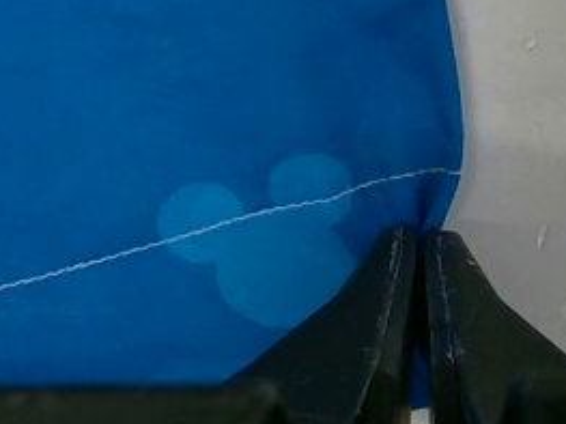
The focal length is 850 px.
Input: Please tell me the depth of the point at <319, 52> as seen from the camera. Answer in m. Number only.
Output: 0.143
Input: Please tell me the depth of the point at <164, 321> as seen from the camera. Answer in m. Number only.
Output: 0.163
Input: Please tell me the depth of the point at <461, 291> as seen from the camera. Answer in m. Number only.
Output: 0.108
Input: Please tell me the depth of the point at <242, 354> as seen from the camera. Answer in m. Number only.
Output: 0.163
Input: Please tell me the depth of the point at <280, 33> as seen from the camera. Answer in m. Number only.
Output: 0.143
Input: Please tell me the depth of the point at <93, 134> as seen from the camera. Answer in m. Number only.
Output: 0.152
